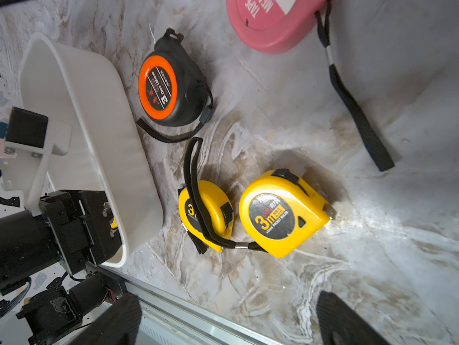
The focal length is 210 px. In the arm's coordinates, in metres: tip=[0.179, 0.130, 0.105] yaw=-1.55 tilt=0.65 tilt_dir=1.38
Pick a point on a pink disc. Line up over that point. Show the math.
Pink disc: pixel (272, 27)
Spot straight below the gripper: (289, 233)
Error right in the image ≈ -0.023 m
Error up in the image ≈ 0.118 m
Image right, in the arm's axes = (cos(yaw), sin(yaw)) = (cos(-1.55), sin(-1.55)) = (0.021, -1.000)
Image up, in the arm's axes = (-sin(yaw), cos(yaw)) = (1.000, 0.021)
Move = error right · image right + error up · image up = -0.023 · (0.021, -1.000) + 0.118 · (1.000, 0.021) = (0.118, 0.025) m
Goal = tip + move = (0.179, 0.130) + (0.118, 0.025) = (0.297, 0.155) m
Distance to move = √(0.118² + 0.025²) = 0.121 m
Lined up already (within 0.02 m)? 0.121 ≥ 0.02, so no
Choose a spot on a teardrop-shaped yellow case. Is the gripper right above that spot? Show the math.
Teardrop-shaped yellow case: pixel (278, 215)
Spot straight below the gripper: (289, 233)
Error right in the image ≈ -0.009 m
Error up in the image ≈ 0.011 m
Image right, in the arm's axes = (cos(yaw), sin(yaw)) = (cos(-1.55), sin(-1.55)) = (0.021, -1.000)
Image up, in the arm's axes = (-sin(yaw), cos(yaw)) = (1.000, 0.021)
Move = error right · image right + error up · image up = -0.009 · (0.021, -1.000) + 0.011 · (1.000, 0.021) = (0.011, 0.009) m
Goal = tip + move = (0.179, 0.130) + (0.011, 0.009) = (0.190, 0.139) m
Distance to move = √(0.011² + 0.009²) = 0.014 m
Lined up (within 0.02 m)? 0.014 < 0.02, so yes
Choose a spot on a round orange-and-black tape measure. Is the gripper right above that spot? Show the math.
Round orange-and-black tape measure: pixel (168, 89)
Spot straight below the gripper: (289, 233)
Error right in the image ≈ -0.101 m
Error up in the image ≈ 0.090 m
Image right, in the arm's axes = (cos(yaw), sin(yaw)) = (cos(-1.55), sin(-1.55)) = (0.021, -1.000)
Image up, in the arm's axes = (-sin(yaw), cos(yaw)) = (1.000, 0.021)
Move = error right · image right + error up · image up = -0.101 · (0.021, -1.000) + 0.090 · (1.000, 0.021) = (0.088, 0.103) m
Goal = tip + move = (0.179, 0.130) + (0.088, 0.103) = (0.267, 0.233) m
Distance to move = √(0.088² + 0.103²) = 0.135 m
Lined up (within 0.02 m)? 0.135 ≥ 0.02, so no
